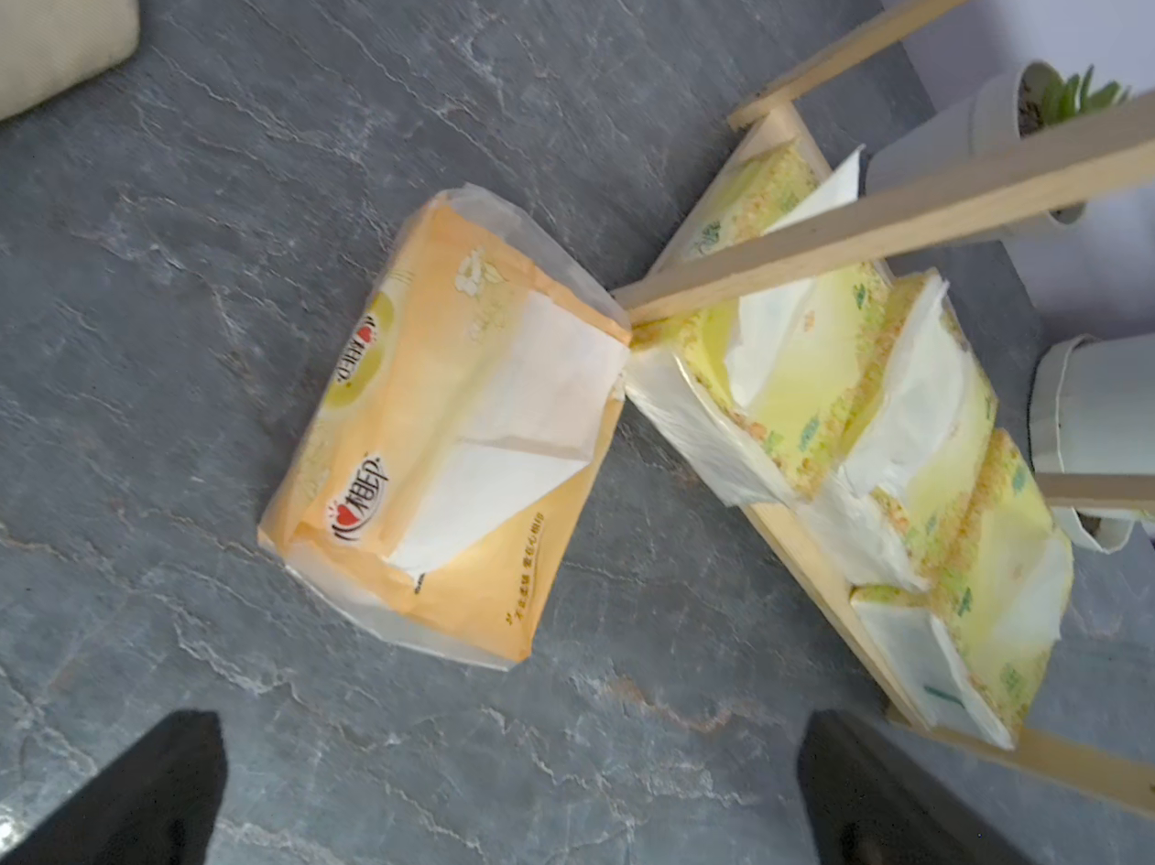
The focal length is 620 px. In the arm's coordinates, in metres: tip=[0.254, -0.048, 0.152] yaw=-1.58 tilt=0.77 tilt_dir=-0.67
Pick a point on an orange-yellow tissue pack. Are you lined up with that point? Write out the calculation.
Orange-yellow tissue pack: pixel (429, 502)
Spot straight below the gripper: (292, 589)
Error right in the image ~ 0.037 m
Error up in the image ~ 0.028 m
Image right, in the arm's axes = (cos(yaw), sin(yaw)) = (cos(-1.58), sin(-1.58)) = (-0.009, -1.000)
Image up, in the arm's axes = (-sin(yaw), cos(yaw)) = (1.000, -0.009)
Move = error right * image right + error up * image up = 0.037 * (-0.009, -1.000) + 0.028 * (1.000, -0.009) = (0.028, -0.037) m
Goal = tip + move = (0.254, -0.048) + (0.028, -0.037) = (0.282, -0.085) m
Distance to move = sqrt(0.028**2 + (-0.037)**2) = 0.046 m
Lined up (within 0.02 m)? 0.046 >= 0.02, so no
